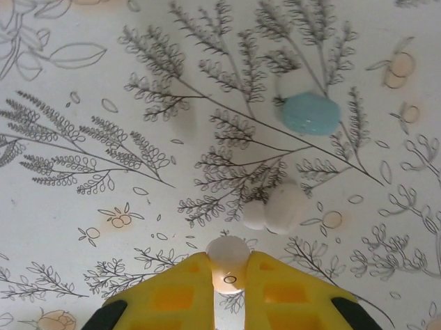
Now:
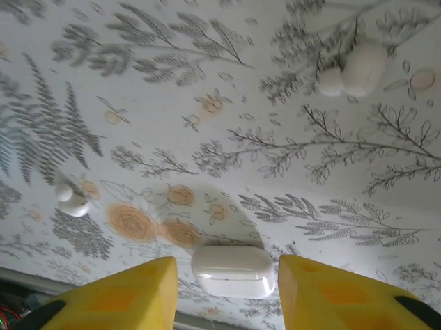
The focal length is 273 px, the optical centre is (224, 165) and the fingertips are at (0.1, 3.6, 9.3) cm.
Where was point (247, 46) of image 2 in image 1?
[170, 165]
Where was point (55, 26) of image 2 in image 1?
out of view
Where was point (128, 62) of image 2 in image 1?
[14, 156]
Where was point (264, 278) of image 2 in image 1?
out of view
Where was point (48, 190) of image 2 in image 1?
out of view
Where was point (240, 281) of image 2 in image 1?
out of view
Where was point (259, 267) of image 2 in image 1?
out of view
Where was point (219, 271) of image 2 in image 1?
out of view
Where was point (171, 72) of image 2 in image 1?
[72, 176]
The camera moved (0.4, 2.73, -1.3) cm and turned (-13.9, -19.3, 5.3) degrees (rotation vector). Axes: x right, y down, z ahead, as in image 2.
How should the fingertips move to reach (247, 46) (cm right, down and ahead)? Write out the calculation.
In image 1: (170, 165)
Lens distortion: small
With the camera's turn undone = (170, 165) rotated by (13.9, 19.3, -5.3) degrees = (260, 98)
Parallax in y = 98 − 46 = 52 px
Pixels from centre = 98 − 165 = -67 px
Depth = (focal length × move down − pixels from centre × move ahead) / parallax = (273 × 2.73 − (-67) × (-1.3)) / 52 = (745.29 − 87.1) / 52 = 658.19 / 52 = 12.7 cm
Right of the camera = (x − centre x) × depth / focal length = (247 − 224) × 12.7 / 273 = 1.1 cm
Down from the camera = (y − centre y) × depth / focal length = (46 − 165) × 12.7 / 273 = -5.5 cm
Offset = (right, down, depth) − fingertips = (1.1, -5.5, 12.7) − (0.1, 3.6, 9.3) = (1.0, -9.1, 3.4) cm
Is that point where the fingertips would close? no
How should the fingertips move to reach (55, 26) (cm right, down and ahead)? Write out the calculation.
In image 1: out of view, so can't triangulate
Depth ≈ 14.1 cm
Right of the camera ≈ -8.9 cm
Down from the camera ≈ -7.3 cm
Offset = (right, down, depth) − fingertips = (-8.9, -7.3, 14.1) − (0.1, 3.6, 9.3) = (-9.0, -10.9, 4.8) cm
Is that point where the fingertips would close? no
